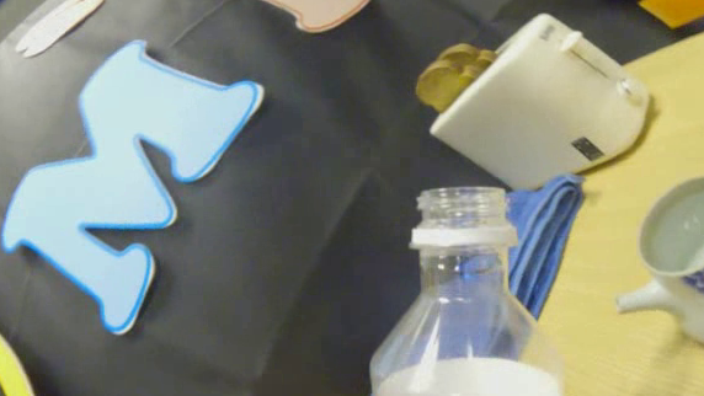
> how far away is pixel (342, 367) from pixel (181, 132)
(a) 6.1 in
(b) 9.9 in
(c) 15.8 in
(c)
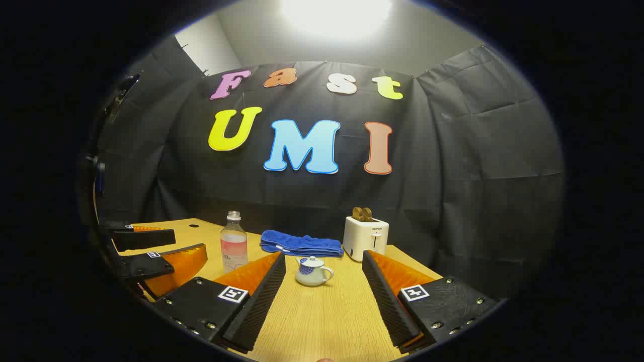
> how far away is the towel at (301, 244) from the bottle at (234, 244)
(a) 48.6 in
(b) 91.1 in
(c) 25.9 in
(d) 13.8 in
(d)
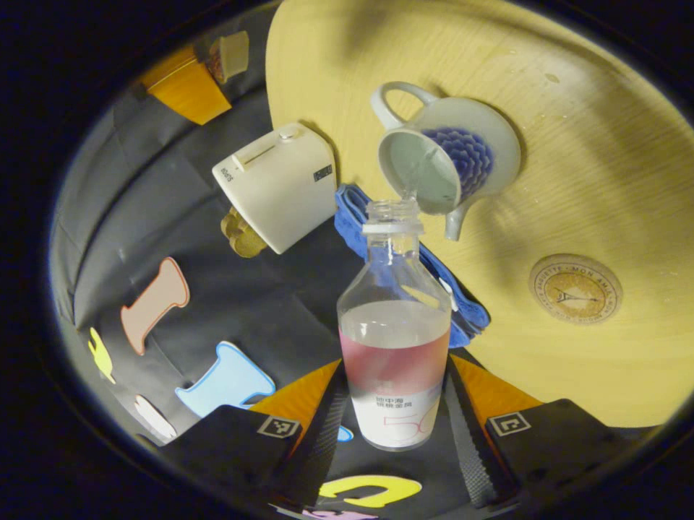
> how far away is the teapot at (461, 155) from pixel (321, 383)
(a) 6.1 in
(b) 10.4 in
(a)
